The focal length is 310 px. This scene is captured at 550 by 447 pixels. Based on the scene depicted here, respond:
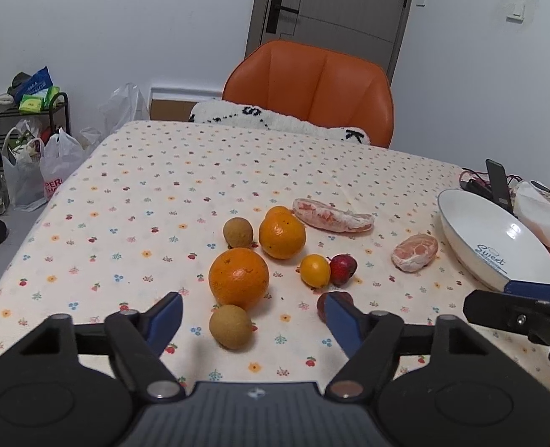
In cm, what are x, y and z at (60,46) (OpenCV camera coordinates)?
(-118.2, -100.5, 123.4)

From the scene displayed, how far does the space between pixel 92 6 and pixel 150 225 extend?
1.693 metres

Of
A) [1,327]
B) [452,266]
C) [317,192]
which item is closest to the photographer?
[1,327]

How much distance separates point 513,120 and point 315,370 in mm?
1237

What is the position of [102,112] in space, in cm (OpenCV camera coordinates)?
(-84.2, -55.0, 130.7)

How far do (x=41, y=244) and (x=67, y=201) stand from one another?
2.71 inches

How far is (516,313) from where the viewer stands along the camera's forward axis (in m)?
0.121

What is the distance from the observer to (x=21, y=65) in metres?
1.211

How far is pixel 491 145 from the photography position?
1016 mm

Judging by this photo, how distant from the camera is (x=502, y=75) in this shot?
2.962ft

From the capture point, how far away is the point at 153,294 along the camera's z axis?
208mm

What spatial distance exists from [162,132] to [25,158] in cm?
122.2

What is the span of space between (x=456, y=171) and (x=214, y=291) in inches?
24.59

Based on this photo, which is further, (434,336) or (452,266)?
(452,266)

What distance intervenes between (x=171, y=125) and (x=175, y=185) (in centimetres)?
20.1

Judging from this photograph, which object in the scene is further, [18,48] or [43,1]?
[18,48]

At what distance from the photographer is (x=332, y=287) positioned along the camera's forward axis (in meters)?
0.254

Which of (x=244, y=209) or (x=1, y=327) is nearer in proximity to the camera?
(x=1, y=327)

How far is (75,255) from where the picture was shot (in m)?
0.217

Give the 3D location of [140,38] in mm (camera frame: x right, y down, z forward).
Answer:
(-701, -992, 1344)

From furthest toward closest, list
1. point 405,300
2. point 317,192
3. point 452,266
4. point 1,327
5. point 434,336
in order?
point 317,192
point 452,266
point 405,300
point 1,327
point 434,336

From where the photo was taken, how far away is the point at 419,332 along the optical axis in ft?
0.296

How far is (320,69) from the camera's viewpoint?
83.3 cm
